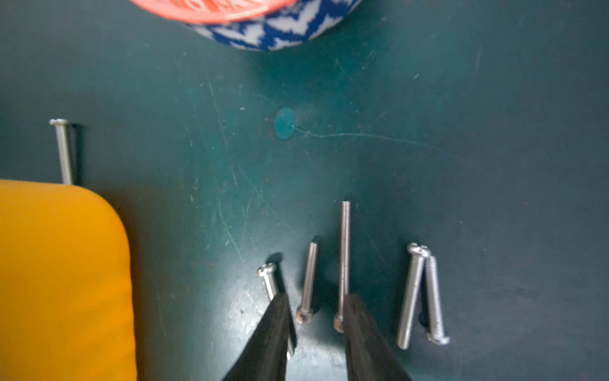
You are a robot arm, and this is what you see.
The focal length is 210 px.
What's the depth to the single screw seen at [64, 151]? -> Approx. 13.6 cm.
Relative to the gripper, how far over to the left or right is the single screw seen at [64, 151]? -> Left by 15.8 cm.
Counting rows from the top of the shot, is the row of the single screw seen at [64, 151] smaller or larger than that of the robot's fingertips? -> Smaller.
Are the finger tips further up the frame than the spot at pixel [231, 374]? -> Yes.
